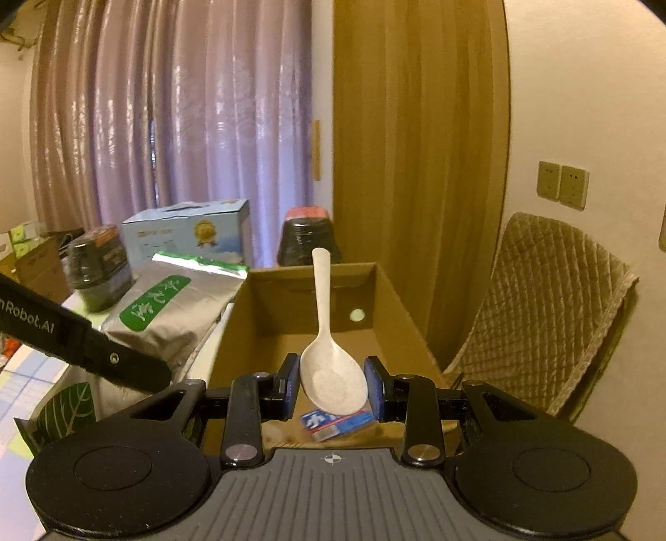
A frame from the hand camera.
From the camera's viewpoint, the farther of the spot at (234, 33) and the spot at (436, 364) is the spot at (234, 33).
The scene depth at the spot at (537, 134) is 60 centimeters.
Taking depth into account, the spot at (460, 412) and the spot at (234, 33) are 173 centimeters apart.
How much farther the spot at (448, 192) is than the spot at (173, 392) from the camera: 69 centimeters.
